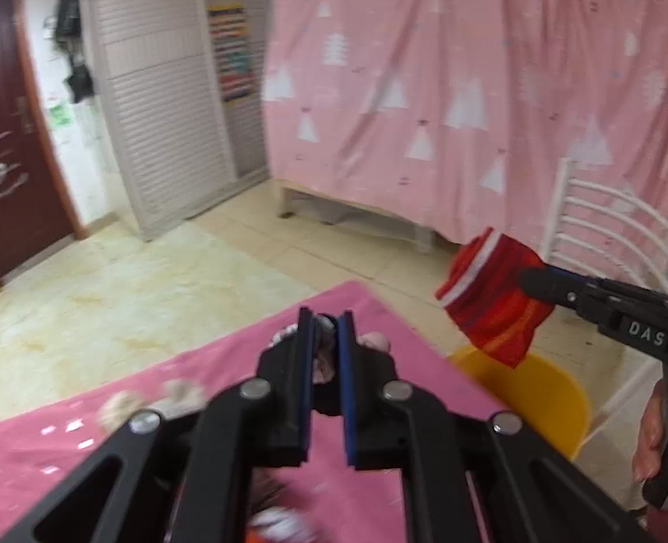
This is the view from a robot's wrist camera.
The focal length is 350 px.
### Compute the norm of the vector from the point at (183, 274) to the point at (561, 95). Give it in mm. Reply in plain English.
Taking depth into account, the point at (183, 274) and the point at (561, 95) are 1917 millimeters apart.

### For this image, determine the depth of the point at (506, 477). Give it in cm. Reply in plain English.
From where the picture was taken, the point at (506, 477) is about 5.2 centimeters away.

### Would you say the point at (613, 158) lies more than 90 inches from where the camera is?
No

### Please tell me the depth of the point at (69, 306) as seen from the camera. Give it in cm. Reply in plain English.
Relative to the camera, the point at (69, 306) sits at a depth of 156.6 centimeters.

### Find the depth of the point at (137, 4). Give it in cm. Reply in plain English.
Seen from the camera, the point at (137, 4) lies at a depth of 131.7 centimeters.

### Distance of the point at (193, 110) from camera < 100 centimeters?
No

